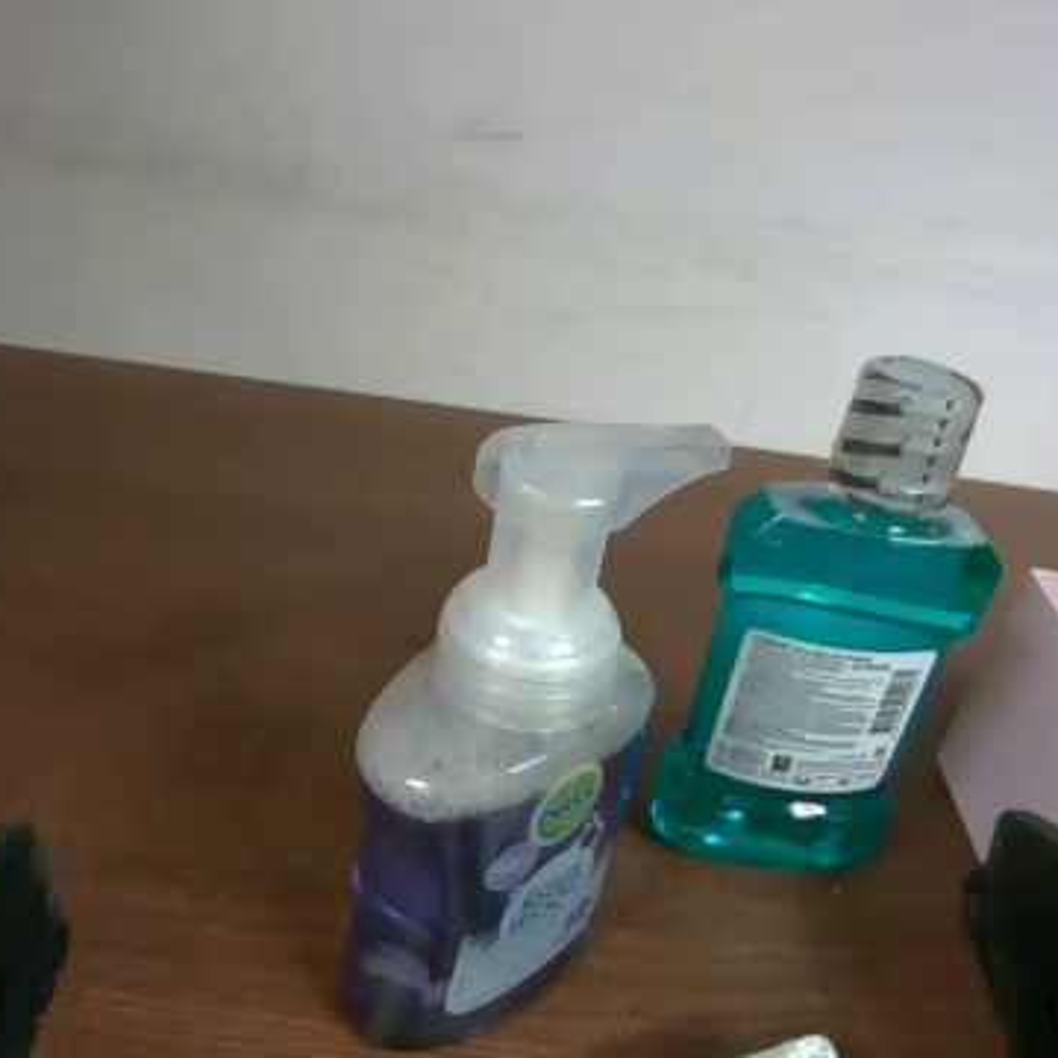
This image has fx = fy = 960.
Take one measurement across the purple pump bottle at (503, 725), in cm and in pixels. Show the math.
Real span ~ 6.6 cm
Edges: (383, 690), (636, 764)
Span in pixels = sqrt((636 - 383)**2 + (764 - 690)**2) = 264 px
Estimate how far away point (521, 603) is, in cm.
19.8
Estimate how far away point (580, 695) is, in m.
0.207
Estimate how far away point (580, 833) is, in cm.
23.3
